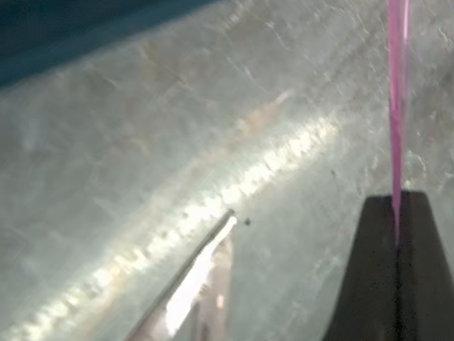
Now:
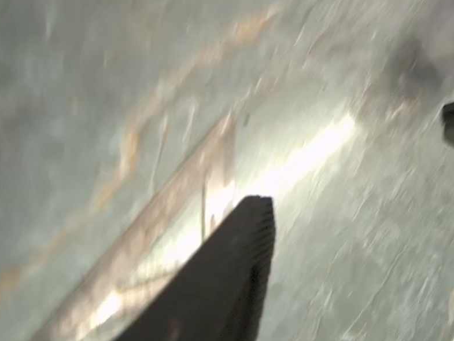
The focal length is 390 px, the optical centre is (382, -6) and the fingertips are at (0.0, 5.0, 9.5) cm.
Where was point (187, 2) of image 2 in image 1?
[192, 94]
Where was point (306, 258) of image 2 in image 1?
out of view
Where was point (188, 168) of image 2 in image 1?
[181, 282]
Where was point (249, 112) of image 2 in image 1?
[252, 210]
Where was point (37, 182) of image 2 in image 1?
[1, 327]
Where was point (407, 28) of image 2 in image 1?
[419, 98]
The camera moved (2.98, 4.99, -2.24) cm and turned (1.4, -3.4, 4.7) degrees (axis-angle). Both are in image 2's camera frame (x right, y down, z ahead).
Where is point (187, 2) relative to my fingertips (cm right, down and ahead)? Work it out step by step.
In image 1: (192, 94)
Lens distortion: small
Corrected for the turn = (192, 94) rotated by (-1.4, 3.4, -4.7) degrees = (228, 116)
Shift in y = 116 - 2 = 114 px
Pixels from centre = 116 - (-6) = 122 px
Depth = (focal length * move down - pixels from centre * move ahead) / shift = (390 * 4.99 - 122 * (-2.24)) / 114 = (1946.1 - (-273.28)) / 114 = 2219.38 / 114 = 19.5 cm
Right of the camera = (x - centre x) * depth / focal length = (187 - 382) * 19.5 / 390 = -9.8 cm
Down from the camera = (y - centre y) * depth / focal length = (2 - (-6)) * 19.5 / 390 = 0.4 cm
From the fingertips = (right, down, depth) - fingertips = (-9.8, 0.4, 19.5) - (0.0, 5.0, 9.5) = (-9.8, -4.6, 10.0) cm
Between the fingers? no
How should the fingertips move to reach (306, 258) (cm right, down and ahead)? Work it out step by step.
In image 1: out of view, so can't triangulate
Depth ~ 24.2 cm
Right of the camera ~ -4.8 cm
Down from the camera ~ 15.4 cm
From the fingertips = (right, down, depth) - fingertips = (-4.8, 15.4, 24.2) - (0.0, 5.0, 9.5) = (-4.8, 10.4, 14.7) cm
Between the fingers? no
